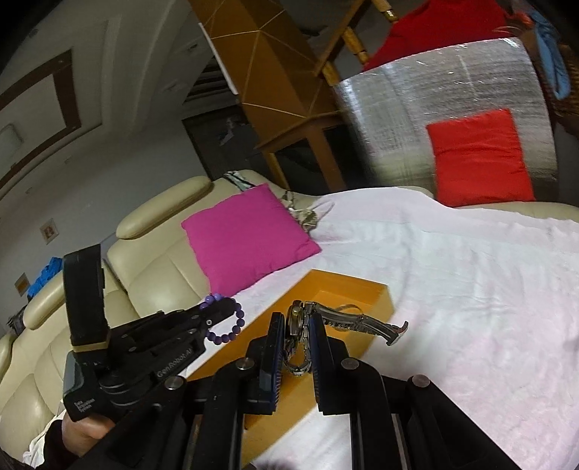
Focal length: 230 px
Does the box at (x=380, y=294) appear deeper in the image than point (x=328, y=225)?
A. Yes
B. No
B

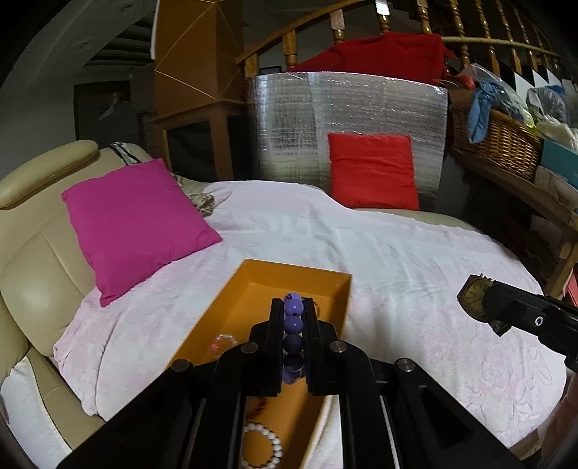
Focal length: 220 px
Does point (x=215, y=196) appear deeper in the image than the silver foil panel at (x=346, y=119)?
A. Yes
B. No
B

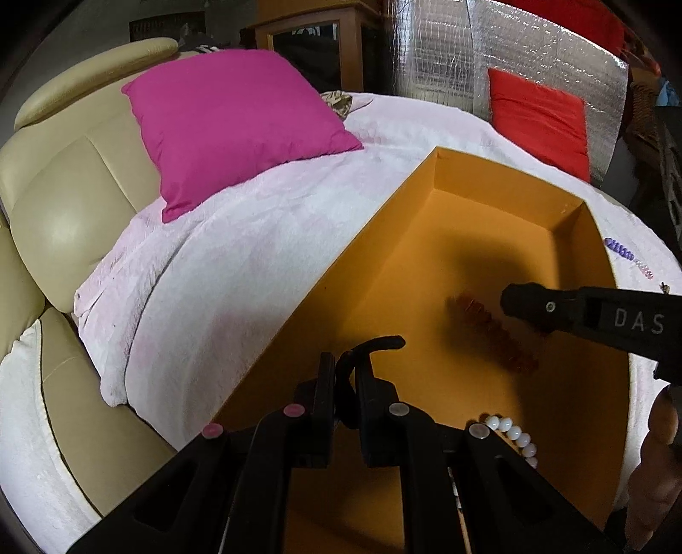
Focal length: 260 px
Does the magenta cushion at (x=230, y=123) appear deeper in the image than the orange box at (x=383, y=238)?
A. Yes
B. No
A

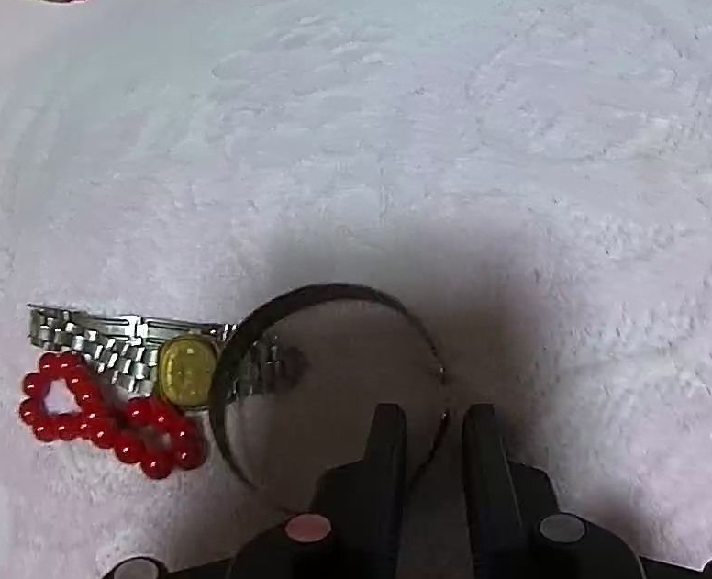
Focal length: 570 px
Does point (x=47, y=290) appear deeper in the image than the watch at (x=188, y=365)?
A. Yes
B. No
A

